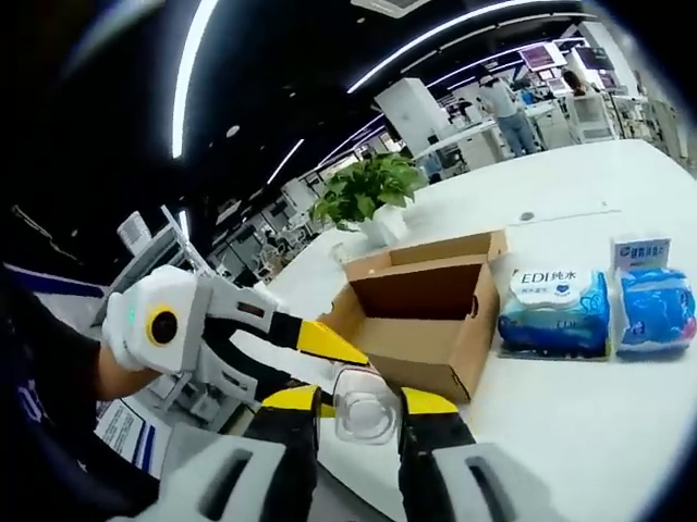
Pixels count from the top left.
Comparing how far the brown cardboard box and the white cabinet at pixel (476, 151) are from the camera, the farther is the white cabinet.
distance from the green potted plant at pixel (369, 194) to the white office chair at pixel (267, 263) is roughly 504.7 cm
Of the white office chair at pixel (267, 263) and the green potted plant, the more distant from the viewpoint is the white office chair.
